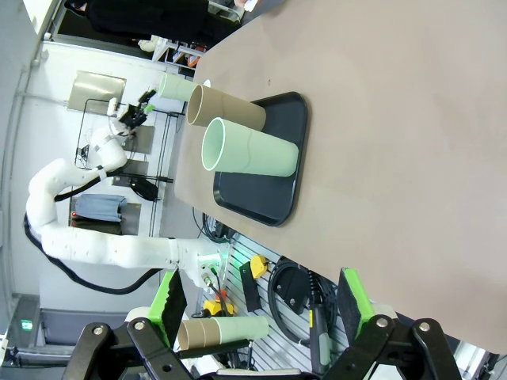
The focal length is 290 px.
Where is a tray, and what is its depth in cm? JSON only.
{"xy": [264, 198], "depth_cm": 59.2}
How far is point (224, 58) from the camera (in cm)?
87.0
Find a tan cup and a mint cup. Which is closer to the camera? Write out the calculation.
Tan cup: pixel (208, 103), depth ≈ 53.0 cm
Mint cup: pixel (234, 148), depth ≈ 42.9 cm
Compare the depths: 42.9 < 53.0
Closer: mint cup
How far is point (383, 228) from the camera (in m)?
0.357
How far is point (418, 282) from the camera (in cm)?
30.2
